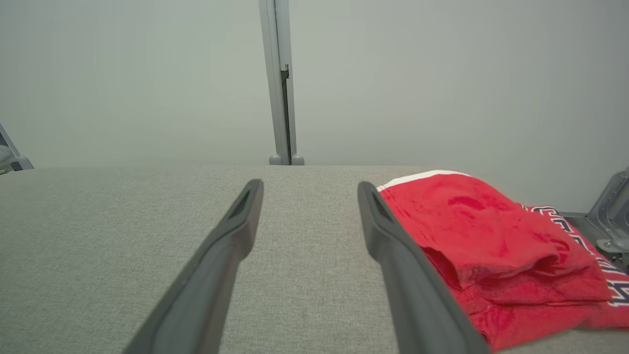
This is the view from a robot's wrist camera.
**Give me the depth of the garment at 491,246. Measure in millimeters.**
Around 195 millimeters.

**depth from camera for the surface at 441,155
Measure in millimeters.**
About 703 millimeters.

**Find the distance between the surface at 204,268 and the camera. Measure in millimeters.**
The depth is 66 millimeters.

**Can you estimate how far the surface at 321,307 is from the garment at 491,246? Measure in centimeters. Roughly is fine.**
I'd say 15 centimeters.

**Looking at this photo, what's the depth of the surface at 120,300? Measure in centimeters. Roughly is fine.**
Somewhere near 22 centimeters.

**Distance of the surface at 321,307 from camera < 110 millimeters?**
No

